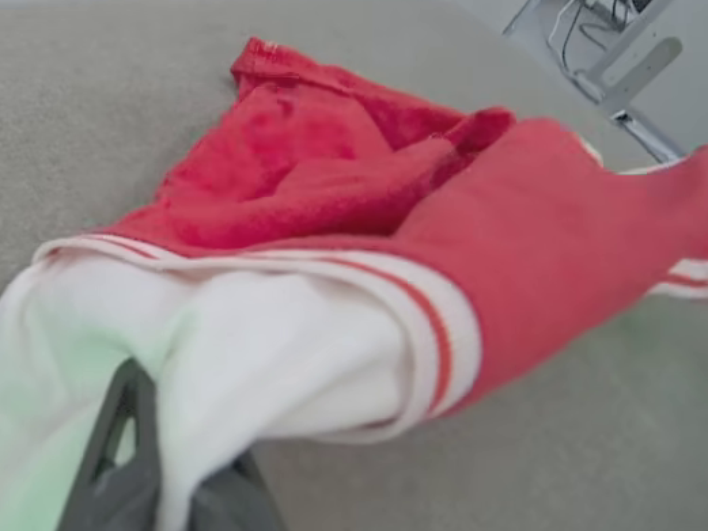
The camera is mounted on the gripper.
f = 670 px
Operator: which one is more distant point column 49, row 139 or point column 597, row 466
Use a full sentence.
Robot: Of point column 49, row 139 and point column 597, row 466, the camera is farther from point column 597, row 466.
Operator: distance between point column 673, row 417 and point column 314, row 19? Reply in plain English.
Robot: Straight-line distance, point column 673, row 417 to point column 314, row 19: 13.4 inches.
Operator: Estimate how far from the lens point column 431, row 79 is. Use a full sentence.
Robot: Looking through the camera, point column 431, row 79 is about 21.5 inches away.
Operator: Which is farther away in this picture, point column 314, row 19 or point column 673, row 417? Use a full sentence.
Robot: Comparing point column 314, row 19 with point column 673, row 417, the object at greater depth is point column 314, row 19.
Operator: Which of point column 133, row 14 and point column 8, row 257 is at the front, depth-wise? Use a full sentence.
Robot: From the camera's viewpoint, the closer of point column 133, row 14 and point column 8, row 257 is point column 8, row 257.
